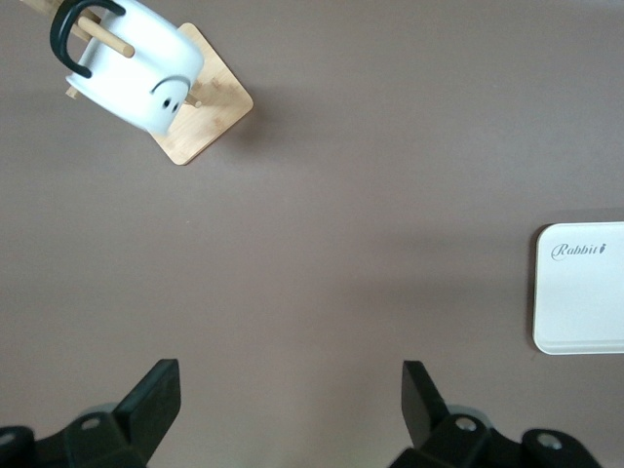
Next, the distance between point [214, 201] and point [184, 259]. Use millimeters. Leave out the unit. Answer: 110
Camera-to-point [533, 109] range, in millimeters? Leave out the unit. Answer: 590
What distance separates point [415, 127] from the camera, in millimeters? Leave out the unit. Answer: 596
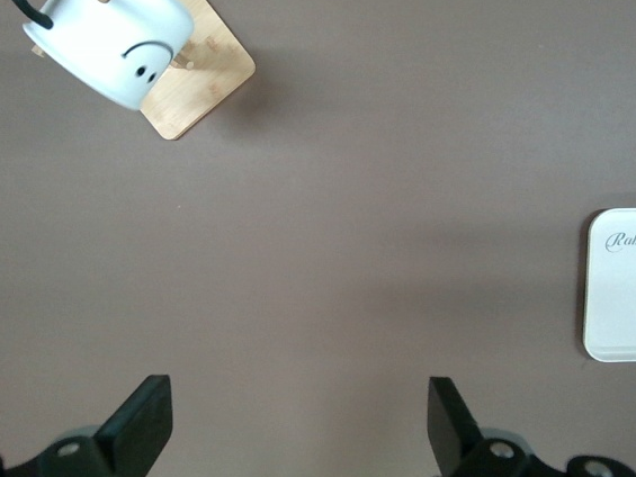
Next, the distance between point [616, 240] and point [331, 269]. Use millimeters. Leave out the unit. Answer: 399
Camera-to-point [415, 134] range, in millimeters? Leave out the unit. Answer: 587
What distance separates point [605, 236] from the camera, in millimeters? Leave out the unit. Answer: 593
